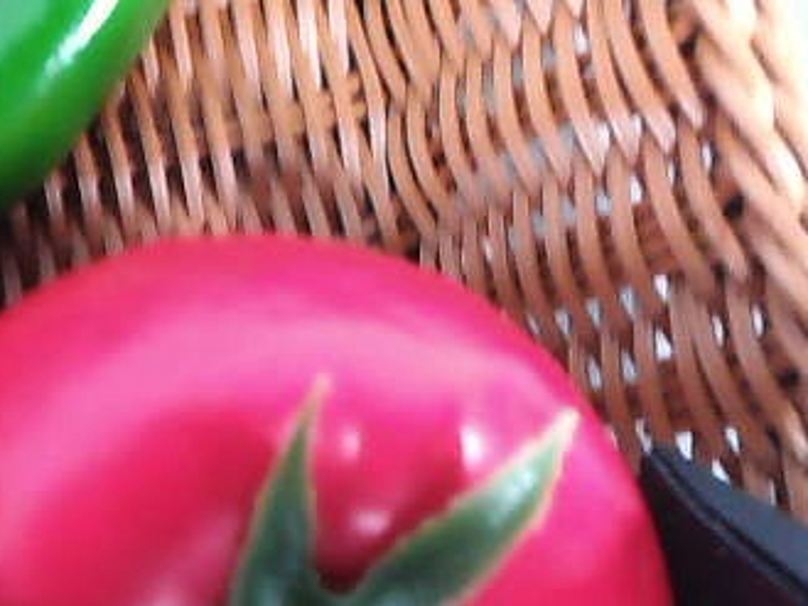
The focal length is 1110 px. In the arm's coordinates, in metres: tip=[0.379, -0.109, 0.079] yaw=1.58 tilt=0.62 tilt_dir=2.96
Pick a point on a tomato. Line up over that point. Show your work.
Tomato: pixel (87, 460)
Where the gripper would land: (265, 484)
Offset right in the picture ≈ -0.019 m
Offset up in the picture ≈ 0.002 m
Picture right, in the arm's axes = (cos(yaw), sin(yaw)) = (cos(1.58), sin(1.58)) = (-0.009, 1.000)
Picture up, in the arm's axes = (-sin(yaw), cos(yaw)) = (-1.000, -0.009)
Move = offset right * picture right + offset up * picture up = -0.019 * (-0.009, 1.000) + 0.002 * (-1.000, -0.009) = (-0.002, -0.019) m
Goal = tip + move = (0.379, -0.109) + (-0.002, -0.019) = (0.377, -0.128) m
Length of the move = sqrt((-0.002)^2 + (-0.019)^2) = 0.019 m
Lined up before moving (within 0.02 m)? 0.019 < 0.02, so yes
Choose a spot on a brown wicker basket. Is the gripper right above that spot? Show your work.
Brown wicker basket: pixel (470, 42)
Where the gripper would land: (265, 484)
Offset right in the picture ≈ 0.034 m
Offset up in the picture ≈ 0.063 m
Picture right, in the arm's axes = (cos(yaw), sin(yaw)) = (cos(1.58), sin(1.58)) = (-0.009, 1.000)
Picture up, in the arm's axes = (-sin(yaw), cos(yaw)) = (-1.000, -0.009)
Move = offset right * picture right + offset up * picture up = 0.034 * (-0.009, 1.000) + 0.063 * (-1.000, -0.009) = (-0.063, 0.033) m
Goal = tip + move = (0.379, -0.109) + (-0.063, 0.033) = (0.316, -0.076) m
Length of the move = sqrt((-0.063)^2 + 0.033^2) = 0.071 m
Lined up (within 0.02 m)? 0.071 >= 0.02, so no
